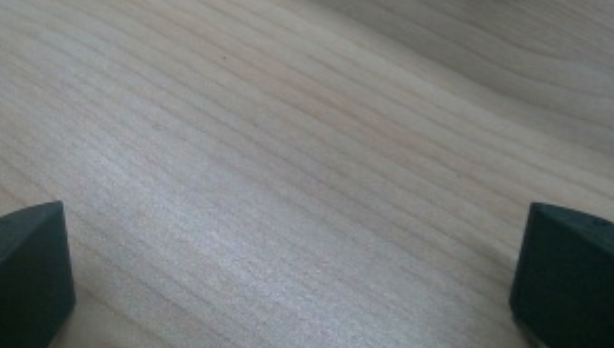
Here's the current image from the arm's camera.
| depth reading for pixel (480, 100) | 5.3 inches |
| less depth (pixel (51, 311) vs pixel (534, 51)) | pixel (51, 311) |
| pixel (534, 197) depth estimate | 4.7 inches |
